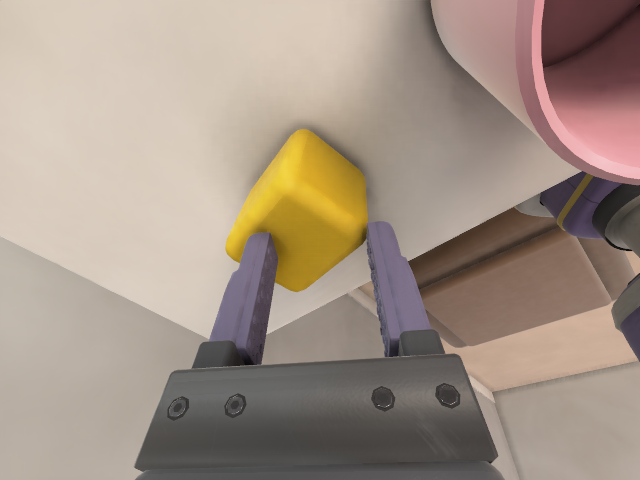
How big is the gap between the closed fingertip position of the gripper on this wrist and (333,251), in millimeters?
8

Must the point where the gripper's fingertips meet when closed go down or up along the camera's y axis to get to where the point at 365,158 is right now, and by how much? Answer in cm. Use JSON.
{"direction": "up", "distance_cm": 4.7}

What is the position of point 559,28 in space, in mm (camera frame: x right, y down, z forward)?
(95, -84, 115)

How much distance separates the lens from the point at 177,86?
147 millimetres

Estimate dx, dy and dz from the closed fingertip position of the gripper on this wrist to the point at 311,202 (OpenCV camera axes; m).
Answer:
(-0.004, -0.016, -0.014)

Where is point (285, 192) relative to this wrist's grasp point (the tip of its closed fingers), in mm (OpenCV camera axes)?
(-14, -19, -16)

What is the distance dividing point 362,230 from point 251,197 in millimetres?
61

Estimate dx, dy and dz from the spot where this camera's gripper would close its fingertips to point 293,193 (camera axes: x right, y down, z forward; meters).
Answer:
(-0.011, -0.019, -0.017)

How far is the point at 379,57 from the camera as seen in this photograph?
131 mm

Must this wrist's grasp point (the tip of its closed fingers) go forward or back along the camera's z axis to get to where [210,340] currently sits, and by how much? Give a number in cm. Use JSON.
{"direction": "back", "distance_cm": 4.3}

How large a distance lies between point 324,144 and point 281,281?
0.243ft

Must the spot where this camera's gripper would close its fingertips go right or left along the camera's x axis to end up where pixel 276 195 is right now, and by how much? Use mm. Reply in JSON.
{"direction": "left", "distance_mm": 17}

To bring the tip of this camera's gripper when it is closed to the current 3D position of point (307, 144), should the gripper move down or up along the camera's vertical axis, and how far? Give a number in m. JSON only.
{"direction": "up", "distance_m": 0.046}

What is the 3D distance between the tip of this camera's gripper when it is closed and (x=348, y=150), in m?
0.062

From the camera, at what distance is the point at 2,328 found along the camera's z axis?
60.0cm

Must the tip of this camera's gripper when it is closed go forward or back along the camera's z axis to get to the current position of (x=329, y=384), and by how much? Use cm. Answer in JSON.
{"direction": "back", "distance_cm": 6.7}

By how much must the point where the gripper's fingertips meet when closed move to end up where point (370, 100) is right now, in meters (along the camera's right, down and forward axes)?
(0.025, -0.070, 0.013)

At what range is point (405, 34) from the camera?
12.5 cm

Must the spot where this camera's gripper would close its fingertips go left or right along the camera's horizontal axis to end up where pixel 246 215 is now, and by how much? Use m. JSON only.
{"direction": "left", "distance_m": 0.033}

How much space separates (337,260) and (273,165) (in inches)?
2.22
